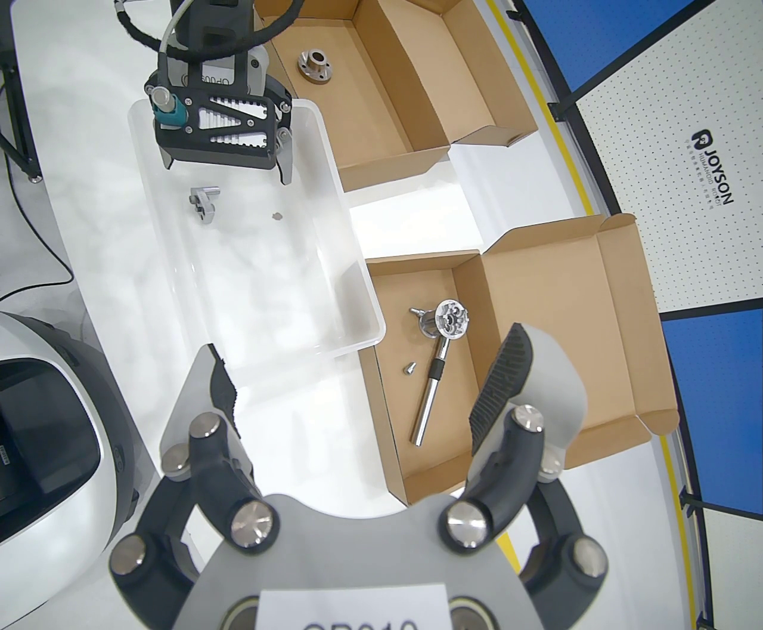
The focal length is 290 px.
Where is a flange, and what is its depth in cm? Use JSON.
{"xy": [313, 64], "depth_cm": 43.1}
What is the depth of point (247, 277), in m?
0.372
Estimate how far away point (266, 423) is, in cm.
35.8
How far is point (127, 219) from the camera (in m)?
0.329
